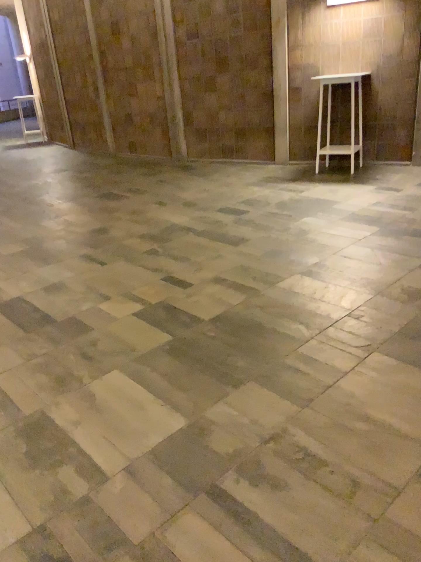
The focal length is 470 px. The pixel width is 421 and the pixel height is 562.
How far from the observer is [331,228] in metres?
4.23

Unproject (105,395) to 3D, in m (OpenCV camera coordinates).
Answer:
(-0.50, 0.57, 2.22)

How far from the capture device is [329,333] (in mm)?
2566

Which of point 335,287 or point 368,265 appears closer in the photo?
point 335,287

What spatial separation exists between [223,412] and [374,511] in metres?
0.72

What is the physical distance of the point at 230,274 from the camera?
11.2 feet

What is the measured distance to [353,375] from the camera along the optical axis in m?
2.21

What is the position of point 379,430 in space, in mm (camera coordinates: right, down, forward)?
(676, 618, 1857)

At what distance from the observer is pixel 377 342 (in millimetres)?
2443

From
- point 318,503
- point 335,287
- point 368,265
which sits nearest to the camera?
point 318,503

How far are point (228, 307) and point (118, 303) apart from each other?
2.49ft

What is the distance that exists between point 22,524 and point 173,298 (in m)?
1.73

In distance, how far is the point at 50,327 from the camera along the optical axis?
9.57 feet

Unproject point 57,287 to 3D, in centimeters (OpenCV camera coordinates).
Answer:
(-114, 9, 348)

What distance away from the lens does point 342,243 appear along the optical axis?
12.5 feet

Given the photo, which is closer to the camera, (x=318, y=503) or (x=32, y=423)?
(x=318, y=503)

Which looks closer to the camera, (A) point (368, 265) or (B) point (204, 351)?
(B) point (204, 351)

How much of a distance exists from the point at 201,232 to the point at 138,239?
1.96 ft

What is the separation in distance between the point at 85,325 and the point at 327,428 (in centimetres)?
163

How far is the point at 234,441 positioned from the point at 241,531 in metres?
0.40

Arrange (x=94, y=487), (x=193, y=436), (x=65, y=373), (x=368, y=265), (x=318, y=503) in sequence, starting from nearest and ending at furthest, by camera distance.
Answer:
(x=318, y=503), (x=94, y=487), (x=193, y=436), (x=65, y=373), (x=368, y=265)

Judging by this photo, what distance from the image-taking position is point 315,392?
2.11m

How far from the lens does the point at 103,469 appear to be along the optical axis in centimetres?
180
